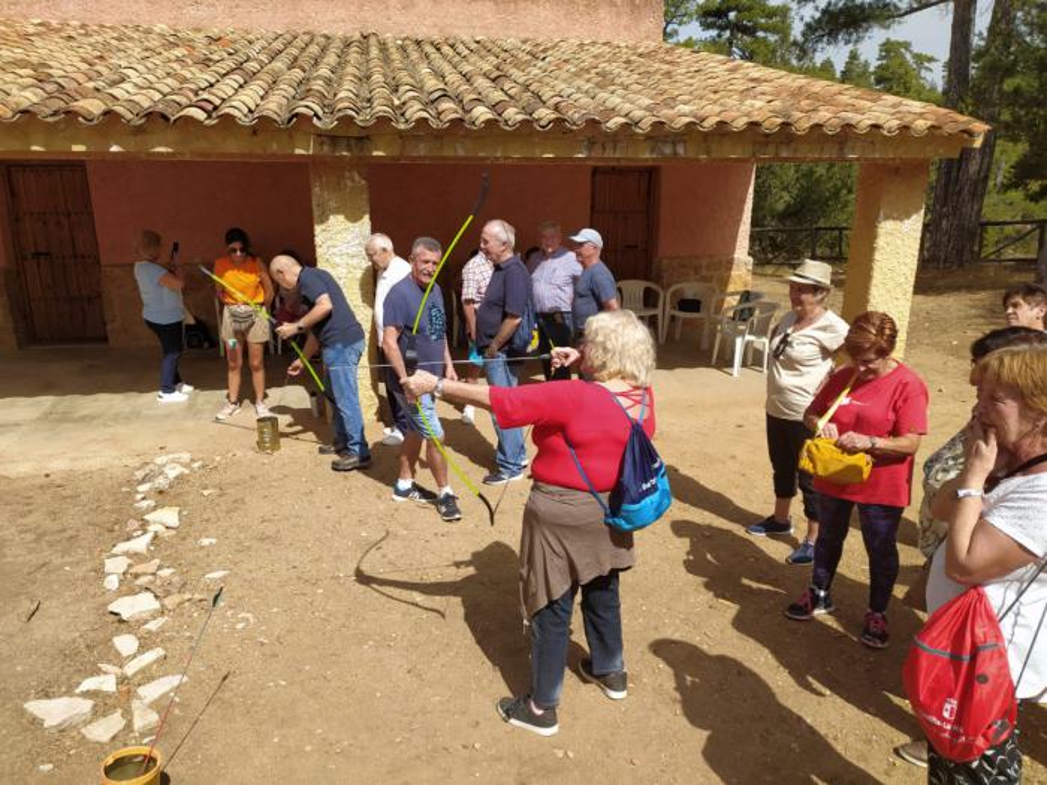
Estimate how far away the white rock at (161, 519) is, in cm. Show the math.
Endpoints: (143, 517), (179, 517)
Actual span ≈ 23.6 cm
Apparent span = 179 - 143 = 36 px
Focal length ≈ 740 px
Distance = focal length · actual span / apparent span = 740 · 23.6 / 36 = 485.1 cm
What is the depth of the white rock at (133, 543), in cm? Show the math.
Endpoints: (111, 552), (154, 535)
Actual span ≈ 27.8 cm
Apparent span = √((154 - 111)² + (552 - 535)²) = 46 px
Distance = focal length · actual span / apparent span = 740 · 27.8 / 46 = 447.2 cm
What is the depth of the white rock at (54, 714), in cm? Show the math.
Endpoints: (26, 711), (94, 703)
Actual span ≈ 28.4 cm
Apparent span = √((94 - 26)² + (711 - 703)²) = 68 px
Distance = focal length · actual span / apparent span = 740 · 28.4 / 68 = 309.1 cm
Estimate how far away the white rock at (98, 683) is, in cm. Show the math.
Endpoints: (76, 688), (117, 687)
Actual span ≈ 17.9 cm
Apparent span = √((117 - 76)² + (688 - 687)²) = 41 px
Distance = focal length · actual span / apparent span = 740 · 17.9 / 41 = 323.1 cm
